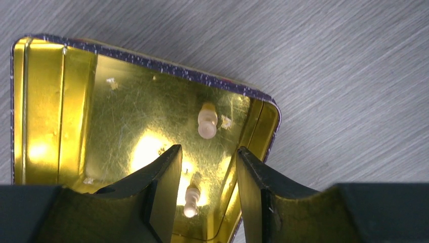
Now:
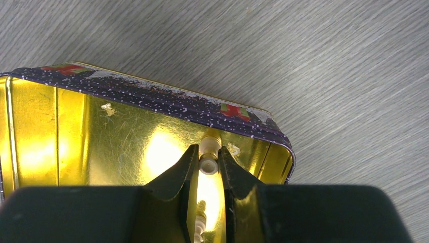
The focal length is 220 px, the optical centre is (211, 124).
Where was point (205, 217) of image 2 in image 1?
[199, 189]
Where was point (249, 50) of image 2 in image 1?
[236, 31]
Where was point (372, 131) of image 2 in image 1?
[343, 105]
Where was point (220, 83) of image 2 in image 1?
[211, 61]
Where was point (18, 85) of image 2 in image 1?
[34, 49]
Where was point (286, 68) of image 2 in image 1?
[268, 47]
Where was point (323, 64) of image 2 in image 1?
[299, 44]
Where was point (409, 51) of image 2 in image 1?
[369, 34]
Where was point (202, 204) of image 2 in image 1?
[196, 176]
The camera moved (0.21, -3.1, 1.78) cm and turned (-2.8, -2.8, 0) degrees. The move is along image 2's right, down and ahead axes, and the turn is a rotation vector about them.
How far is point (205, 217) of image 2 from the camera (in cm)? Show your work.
In image 1: (199, 189)
Lens distortion: small
Without the rotation = (199, 189) rotated by (2.8, 2.8, 0) degrees = (210, 177)
Disparity in y = 177 - 217 = -40 px
Pixels from centre = 177 - 124 = 53 px
Depth = (focal length × move down - pixels from centre × move ahead) / disparity = (220 × (-3.1) - 53 × 1.78) / (-40) = (-682 - 94.34) / (-40) = -776.34 / (-40) = 19.4 cm
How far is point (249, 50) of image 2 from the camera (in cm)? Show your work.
In image 1: (236, 31)
Lens distortion: small
Without the rotation = (236, 31) rotated by (2.8, 2.8, 0) degrees = (248, 17)
Disparity in y = 17 - 50 = -33 px
Pixels from centre = 17 - 124 = -107 px
Depth = (focal length × move down - pixels from centre × move ahead) / disparity = (220 × (-3.1) - (-107) × 1.78) / (-33) = (-682 - (-190.46)) / (-33) = -491.54 / (-33) = 14.9 cm
